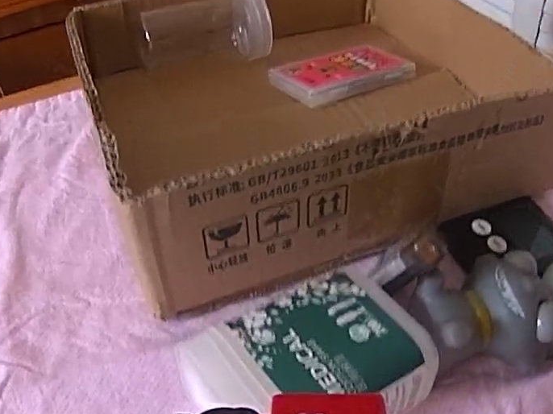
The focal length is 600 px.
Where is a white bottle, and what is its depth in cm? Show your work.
Position in the image: (336, 332)
Opposite edges: (194, 337), (433, 343)
Size in the image = √((433 - 194)² + (343 - 337)²) = 239 px
True size ≈ 9.0 cm
Depth = focal length · true size / size in the image = 600 · 9.0 / 239 = 22.6 cm
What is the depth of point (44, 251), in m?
0.314
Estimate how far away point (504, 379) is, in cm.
25.6
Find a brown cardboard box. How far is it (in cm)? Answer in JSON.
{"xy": [242, 190], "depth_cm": 23.9}
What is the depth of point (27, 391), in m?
0.249
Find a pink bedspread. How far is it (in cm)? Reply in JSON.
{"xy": [0, 336], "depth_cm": 27.2}
